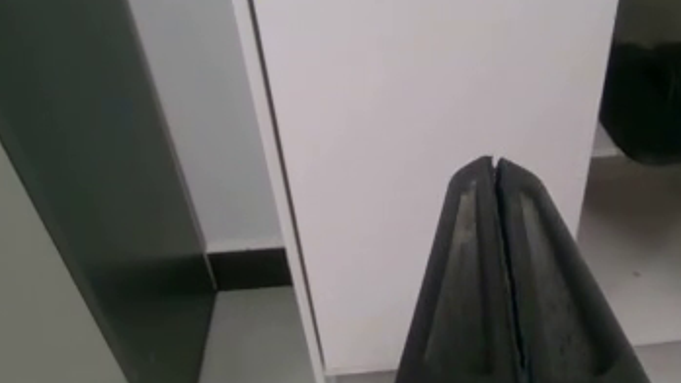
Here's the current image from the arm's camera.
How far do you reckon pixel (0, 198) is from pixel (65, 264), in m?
Approx. 0.073 m.
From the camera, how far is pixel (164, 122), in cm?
Approx. 77.2 cm.
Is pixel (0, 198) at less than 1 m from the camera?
Yes.
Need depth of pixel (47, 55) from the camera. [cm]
Approx. 52.6 cm.
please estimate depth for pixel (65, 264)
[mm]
Approx. 541 mm.
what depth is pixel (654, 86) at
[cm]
Approx. 57.8 cm.
